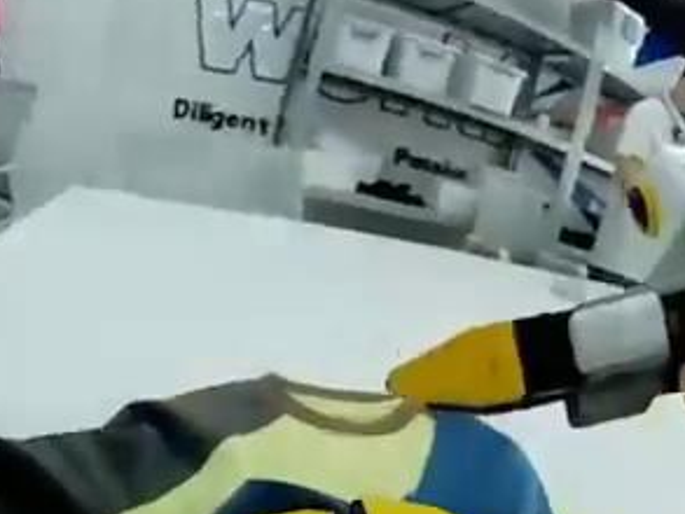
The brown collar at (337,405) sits 14.9 in from the camera.
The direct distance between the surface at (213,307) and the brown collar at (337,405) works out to 7.9 in.
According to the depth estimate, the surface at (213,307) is 20.3 in from the camera.
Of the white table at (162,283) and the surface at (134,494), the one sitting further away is the white table at (162,283).
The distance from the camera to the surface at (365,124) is 110.3 in.
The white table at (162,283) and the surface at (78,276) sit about 3.9 in from each other.
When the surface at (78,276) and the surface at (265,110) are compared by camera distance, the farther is the surface at (265,110).
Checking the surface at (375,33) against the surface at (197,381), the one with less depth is the surface at (197,381).
